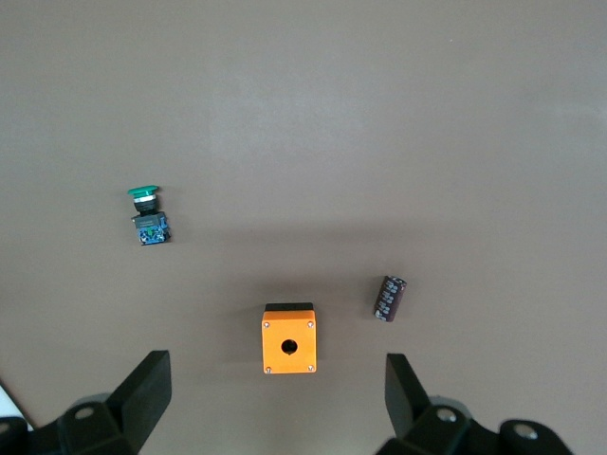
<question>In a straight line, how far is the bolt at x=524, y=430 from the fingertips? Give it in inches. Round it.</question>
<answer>About 4 inches straight-line.</answer>
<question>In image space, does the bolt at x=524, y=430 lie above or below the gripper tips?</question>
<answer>In the photo, the bolt at x=524, y=430 is below the gripper tips.</answer>
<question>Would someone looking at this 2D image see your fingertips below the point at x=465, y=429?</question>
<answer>No.</answer>
